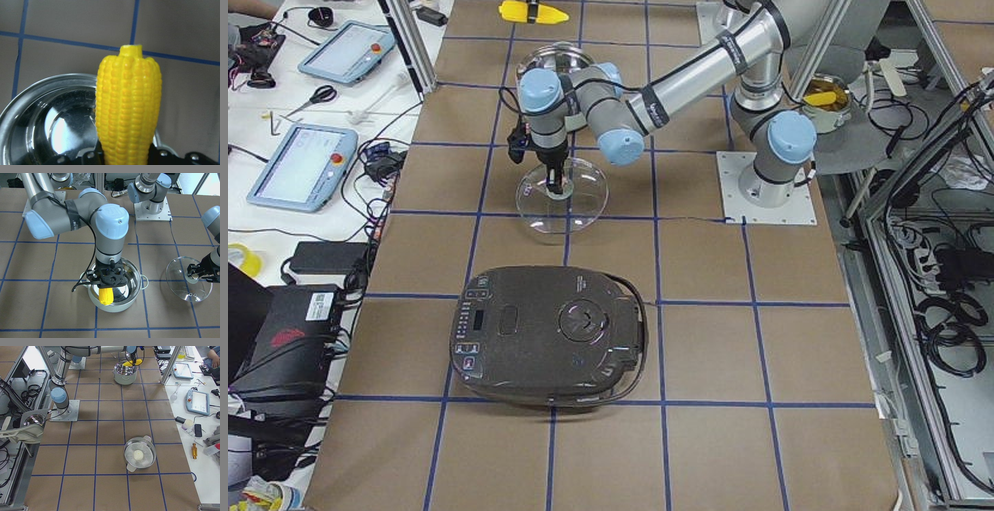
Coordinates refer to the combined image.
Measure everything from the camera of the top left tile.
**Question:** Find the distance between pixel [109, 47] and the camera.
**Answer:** 0.361 m

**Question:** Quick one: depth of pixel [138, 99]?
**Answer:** 0.116 m

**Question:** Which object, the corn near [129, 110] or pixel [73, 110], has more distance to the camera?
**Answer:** pixel [73, 110]

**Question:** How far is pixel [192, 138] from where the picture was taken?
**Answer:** 0.374 m

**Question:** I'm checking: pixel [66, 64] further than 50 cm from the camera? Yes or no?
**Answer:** no

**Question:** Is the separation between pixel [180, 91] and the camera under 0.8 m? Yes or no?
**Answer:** yes

